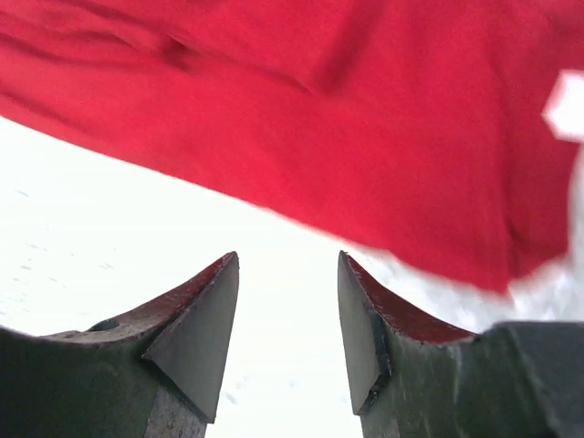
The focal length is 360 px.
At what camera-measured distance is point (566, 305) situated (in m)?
0.24

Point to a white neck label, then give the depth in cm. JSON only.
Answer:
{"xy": [566, 105], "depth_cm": 19.8}

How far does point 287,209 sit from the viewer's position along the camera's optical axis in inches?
9.83

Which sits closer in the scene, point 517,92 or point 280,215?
point 517,92

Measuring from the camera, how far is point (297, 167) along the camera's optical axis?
240mm

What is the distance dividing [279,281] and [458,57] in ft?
0.63

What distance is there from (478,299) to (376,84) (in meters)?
0.16

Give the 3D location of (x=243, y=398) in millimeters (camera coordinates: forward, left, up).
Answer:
(318, 50, -161)

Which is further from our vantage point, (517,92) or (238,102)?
(238,102)

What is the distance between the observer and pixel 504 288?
0.23m

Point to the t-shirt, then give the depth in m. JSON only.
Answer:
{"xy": [319, 119], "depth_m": 0.229}

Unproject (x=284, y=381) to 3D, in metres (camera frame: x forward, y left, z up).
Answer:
(0.303, 0.013, -0.140)

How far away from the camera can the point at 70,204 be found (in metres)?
0.30

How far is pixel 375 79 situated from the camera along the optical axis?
216mm

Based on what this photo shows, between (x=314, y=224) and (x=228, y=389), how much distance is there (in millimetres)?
180

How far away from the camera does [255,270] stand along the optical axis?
0.915ft

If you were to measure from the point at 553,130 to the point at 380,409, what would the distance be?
0.21 meters

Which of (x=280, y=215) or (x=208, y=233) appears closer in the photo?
(x=280, y=215)

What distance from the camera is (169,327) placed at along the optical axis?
0.08 m
